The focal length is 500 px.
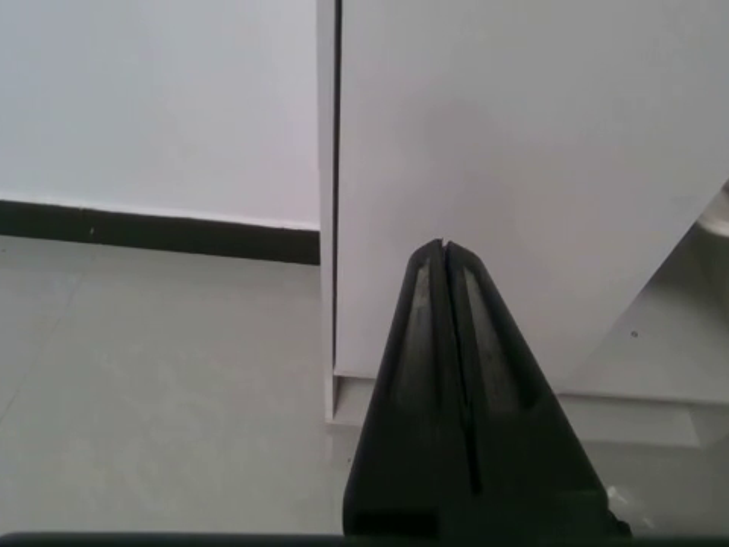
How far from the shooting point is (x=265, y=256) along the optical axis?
0.685m

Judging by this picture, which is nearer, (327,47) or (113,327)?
(327,47)

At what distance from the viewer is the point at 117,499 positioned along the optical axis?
0.519 meters

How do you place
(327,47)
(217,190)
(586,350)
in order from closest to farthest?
1. (327,47)
2. (586,350)
3. (217,190)

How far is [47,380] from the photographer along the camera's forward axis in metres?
0.589

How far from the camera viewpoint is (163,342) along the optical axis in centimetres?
62.5

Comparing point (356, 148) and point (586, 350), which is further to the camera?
point (586, 350)

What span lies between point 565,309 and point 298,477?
13.44 inches

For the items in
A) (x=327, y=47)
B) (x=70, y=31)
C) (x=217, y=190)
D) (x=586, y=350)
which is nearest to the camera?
(x=327, y=47)

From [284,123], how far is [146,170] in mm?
187

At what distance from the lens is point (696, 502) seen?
552 millimetres

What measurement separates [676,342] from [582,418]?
0.152m

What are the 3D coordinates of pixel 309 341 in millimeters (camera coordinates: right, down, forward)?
(-69, 85, 635)

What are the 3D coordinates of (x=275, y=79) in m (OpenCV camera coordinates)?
(-0.089, -0.196, 0.514)

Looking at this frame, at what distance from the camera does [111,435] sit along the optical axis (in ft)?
1.826

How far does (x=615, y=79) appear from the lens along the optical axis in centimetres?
23.7

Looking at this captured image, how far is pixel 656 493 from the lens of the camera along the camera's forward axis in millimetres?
556

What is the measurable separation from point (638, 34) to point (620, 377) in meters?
0.371

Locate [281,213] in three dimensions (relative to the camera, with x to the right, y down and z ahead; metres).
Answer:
(-0.103, -0.076, 0.640)

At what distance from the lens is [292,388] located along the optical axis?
1.969 feet

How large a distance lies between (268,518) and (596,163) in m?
0.457

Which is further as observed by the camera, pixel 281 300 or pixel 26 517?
pixel 281 300

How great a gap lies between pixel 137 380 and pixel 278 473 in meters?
0.199
